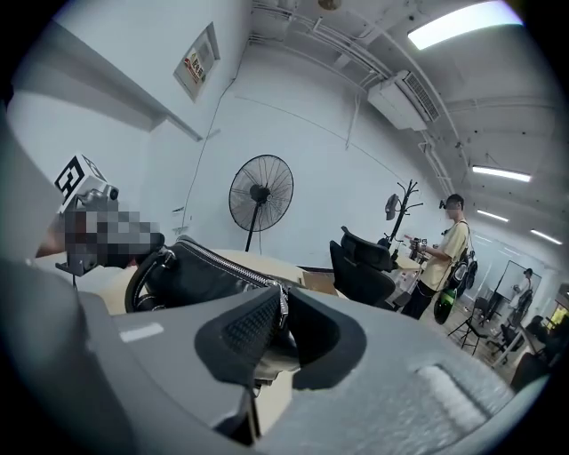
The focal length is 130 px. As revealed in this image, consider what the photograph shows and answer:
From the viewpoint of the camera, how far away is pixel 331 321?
0.063 meters

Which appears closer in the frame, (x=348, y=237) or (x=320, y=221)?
(x=348, y=237)

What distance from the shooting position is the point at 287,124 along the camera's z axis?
1429 mm

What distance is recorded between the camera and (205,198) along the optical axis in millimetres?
1435

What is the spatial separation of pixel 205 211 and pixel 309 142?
155.8 cm

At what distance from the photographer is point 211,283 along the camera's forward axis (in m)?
0.124

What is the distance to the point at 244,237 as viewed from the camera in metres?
1.701

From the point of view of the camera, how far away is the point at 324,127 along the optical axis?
1.536 metres

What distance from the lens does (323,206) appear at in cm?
184.9

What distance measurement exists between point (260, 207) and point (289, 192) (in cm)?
33.4

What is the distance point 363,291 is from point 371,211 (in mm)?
1841

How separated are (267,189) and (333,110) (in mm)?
1521

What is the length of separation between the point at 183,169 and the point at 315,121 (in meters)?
1.651

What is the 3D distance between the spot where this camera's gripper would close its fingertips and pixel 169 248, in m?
0.143

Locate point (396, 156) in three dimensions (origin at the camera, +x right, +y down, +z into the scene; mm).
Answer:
(2104, -1239, 1921)

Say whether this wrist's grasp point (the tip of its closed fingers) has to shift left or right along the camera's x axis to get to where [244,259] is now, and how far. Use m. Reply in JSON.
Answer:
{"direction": "left", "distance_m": 0.199}

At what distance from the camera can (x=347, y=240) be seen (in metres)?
0.698

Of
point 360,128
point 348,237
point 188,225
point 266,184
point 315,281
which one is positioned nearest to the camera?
point 315,281

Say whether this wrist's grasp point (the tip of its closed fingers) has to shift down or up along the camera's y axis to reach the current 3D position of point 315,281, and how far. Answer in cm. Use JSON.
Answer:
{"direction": "down", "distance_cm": 21.8}

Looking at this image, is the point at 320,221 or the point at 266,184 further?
the point at 320,221

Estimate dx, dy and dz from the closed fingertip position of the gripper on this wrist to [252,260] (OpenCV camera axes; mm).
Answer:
(-165, 148, 581)

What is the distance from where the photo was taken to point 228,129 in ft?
4.218

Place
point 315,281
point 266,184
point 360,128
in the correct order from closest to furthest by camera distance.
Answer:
point 315,281, point 266,184, point 360,128

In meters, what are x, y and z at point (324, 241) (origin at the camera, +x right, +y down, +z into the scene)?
(0.616, 0.284, 2.025)

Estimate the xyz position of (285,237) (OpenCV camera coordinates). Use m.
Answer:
(0.020, 0.203, 1.845)

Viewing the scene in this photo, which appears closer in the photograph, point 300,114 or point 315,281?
point 315,281

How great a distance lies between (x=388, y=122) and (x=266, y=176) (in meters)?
2.492
